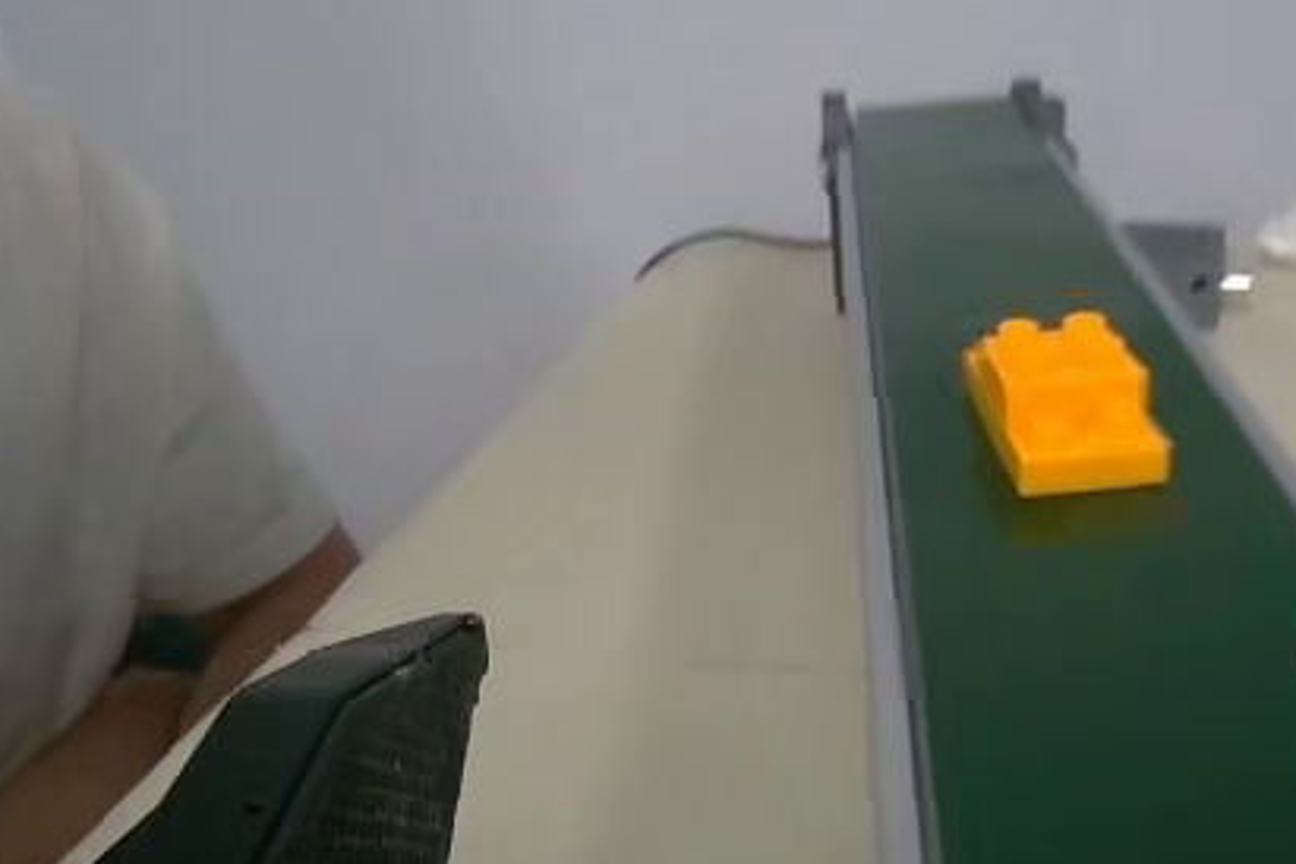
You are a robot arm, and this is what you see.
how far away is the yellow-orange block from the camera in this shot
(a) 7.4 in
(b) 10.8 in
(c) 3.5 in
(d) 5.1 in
b

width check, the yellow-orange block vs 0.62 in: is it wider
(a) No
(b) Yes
b

